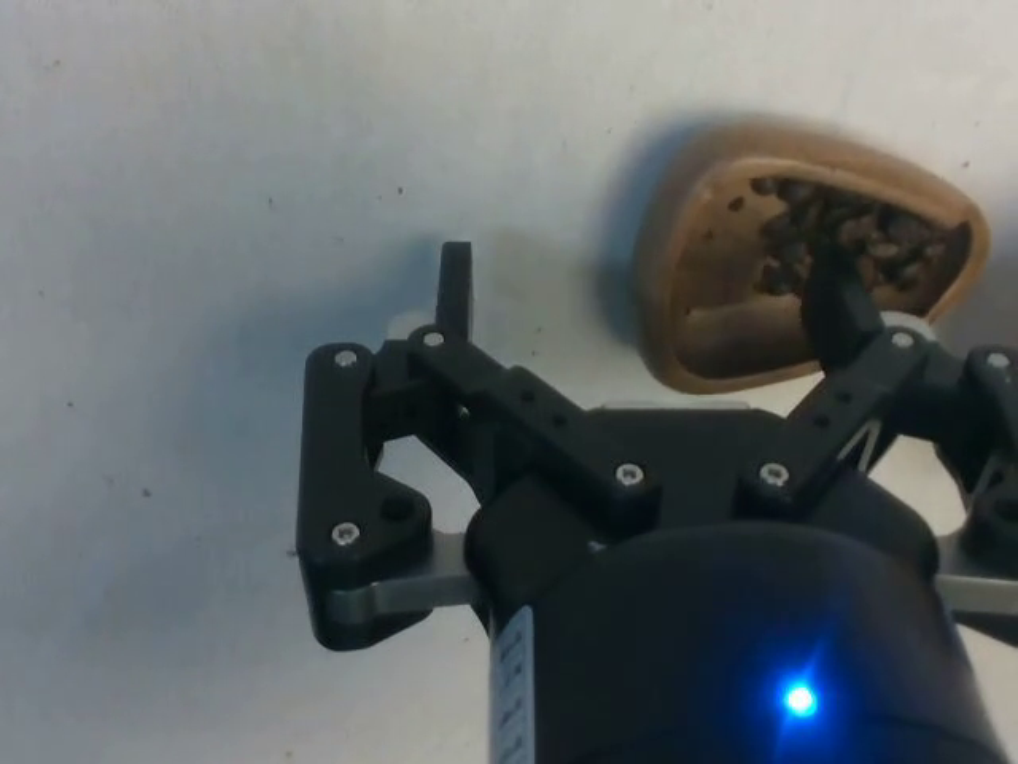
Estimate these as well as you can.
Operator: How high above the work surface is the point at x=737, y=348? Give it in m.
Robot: The point at x=737, y=348 is 0.017 m above the work surface.
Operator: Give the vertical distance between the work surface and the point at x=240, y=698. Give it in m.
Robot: The point at x=240, y=698 is 0.000 m above the work surface.
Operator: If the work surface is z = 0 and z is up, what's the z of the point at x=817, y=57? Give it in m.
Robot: Relative to the work surface, the height of the point at x=817, y=57 is 0.000 m.
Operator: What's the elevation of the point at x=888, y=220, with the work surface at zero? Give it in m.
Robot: The point at x=888, y=220 is 0.015 m above the work surface.
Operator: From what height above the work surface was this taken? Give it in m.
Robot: The camera is 0.234 m above the work surface.
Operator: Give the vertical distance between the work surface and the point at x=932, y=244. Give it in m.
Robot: Measured up from the work surface, the point at x=932, y=244 is at 0.018 m.
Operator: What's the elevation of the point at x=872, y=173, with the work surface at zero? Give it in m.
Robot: Measured up from the work surface, the point at x=872, y=173 is at 0.019 m.
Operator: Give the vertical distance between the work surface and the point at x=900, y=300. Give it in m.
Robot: The point at x=900, y=300 is 0.015 m above the work surface.
